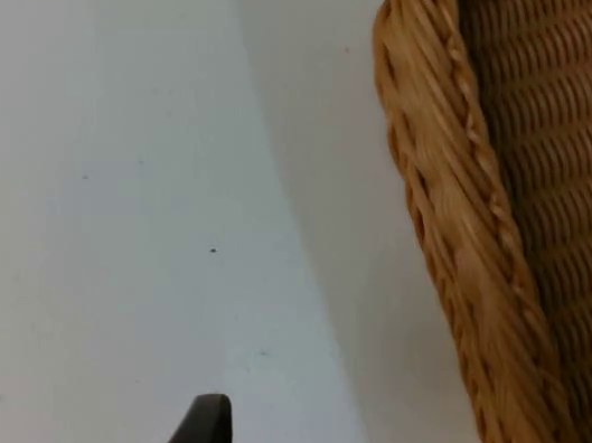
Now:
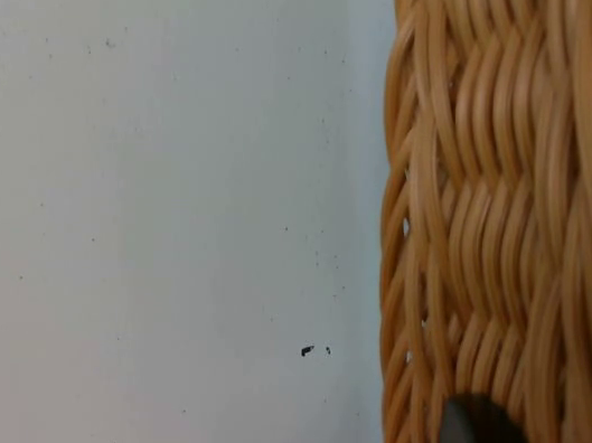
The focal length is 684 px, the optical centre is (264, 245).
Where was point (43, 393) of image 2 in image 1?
out of view
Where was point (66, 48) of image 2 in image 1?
[249, 367]
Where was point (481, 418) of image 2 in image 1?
on the gripper
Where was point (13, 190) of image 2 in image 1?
out of view
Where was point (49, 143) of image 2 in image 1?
out of view
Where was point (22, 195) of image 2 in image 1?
out of view
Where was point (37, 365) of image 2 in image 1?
out of view
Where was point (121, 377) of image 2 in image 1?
out of view
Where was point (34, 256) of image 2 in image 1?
out of view
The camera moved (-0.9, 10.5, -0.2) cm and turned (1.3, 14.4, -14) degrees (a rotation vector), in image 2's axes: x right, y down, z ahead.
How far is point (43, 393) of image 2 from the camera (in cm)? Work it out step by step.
Match in image 1: out of view, so can't triangulate
Depth ≈ 23.0 cm
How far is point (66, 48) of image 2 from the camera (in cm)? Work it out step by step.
Match in image 1: (249, 367)
Lens distortion: small
Corrected for the turn = (249, 367) rotated by (-1.3, -14.4, 14) degrees = (40, 359)
Parallax in y = 359 − 48 = 311 px
Pixels from centre = 359 − 245 = 114 px
Depth = (focal length × move down − pixels from centre × move ahead) ÷ parallax = (684 × 10.5 − 114 × (-0.2)) ÷ 311 = (7182 − (-22.8)) ÷ 311 = 7204.8 ÷ 311 = 23.2 cm
